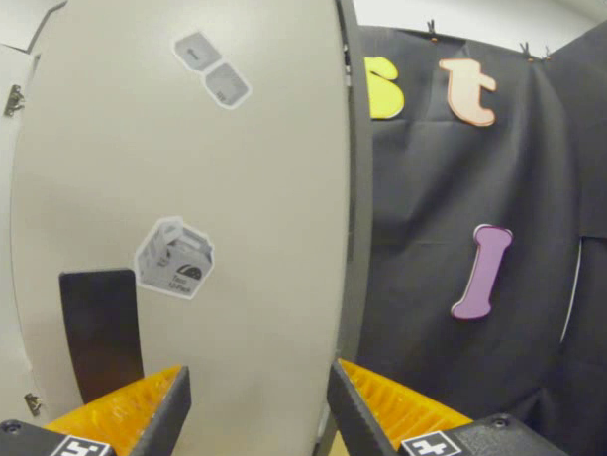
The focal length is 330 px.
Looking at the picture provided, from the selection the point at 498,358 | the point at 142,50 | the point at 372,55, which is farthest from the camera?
the point at 372,55

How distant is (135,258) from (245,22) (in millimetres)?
298

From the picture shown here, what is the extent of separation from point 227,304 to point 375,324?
24.56 inches

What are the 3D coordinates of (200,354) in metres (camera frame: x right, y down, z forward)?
(-0.094, 0.136, 0.266)

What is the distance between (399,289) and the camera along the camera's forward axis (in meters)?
0.793

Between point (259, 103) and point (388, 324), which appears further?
point (388, 324)

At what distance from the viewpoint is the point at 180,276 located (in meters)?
0.262

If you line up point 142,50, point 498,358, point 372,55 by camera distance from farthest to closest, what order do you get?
point 372,55
point 498,358
point 142,50

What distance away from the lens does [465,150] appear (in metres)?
0.791

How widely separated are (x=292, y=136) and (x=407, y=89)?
75.6cm

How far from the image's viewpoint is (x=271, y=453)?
0.281 m

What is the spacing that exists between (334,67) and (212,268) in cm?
24.5

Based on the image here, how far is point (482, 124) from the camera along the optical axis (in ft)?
2.568

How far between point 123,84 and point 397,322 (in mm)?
822

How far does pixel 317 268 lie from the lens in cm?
27.7

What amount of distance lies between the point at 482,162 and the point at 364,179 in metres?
0.697

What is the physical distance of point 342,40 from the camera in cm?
27.4

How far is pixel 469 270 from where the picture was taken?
76.6 cm

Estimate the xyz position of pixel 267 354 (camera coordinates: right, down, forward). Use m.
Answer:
(-0.030, 0.134, 0.274)

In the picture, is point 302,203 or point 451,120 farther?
point 451,120

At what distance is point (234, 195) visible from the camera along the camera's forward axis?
26.7cm

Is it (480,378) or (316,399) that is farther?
(480,378)

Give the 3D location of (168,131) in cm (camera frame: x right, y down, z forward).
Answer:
(-12.0, -10.4, 26.1)
